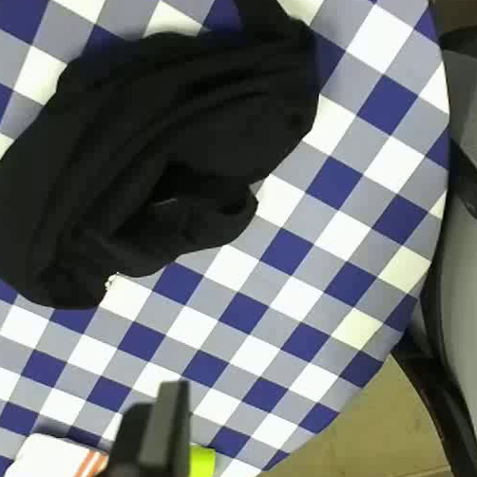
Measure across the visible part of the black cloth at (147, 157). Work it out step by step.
Physical span ≈ 18.9 cm
Edge pixels: (98, 52), (191, 250)
Span in pixels = √((191 - 98)² + (250 - 52)²) = 219 px
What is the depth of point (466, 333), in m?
0.711
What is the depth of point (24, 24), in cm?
60.2
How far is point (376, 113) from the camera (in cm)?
66.2
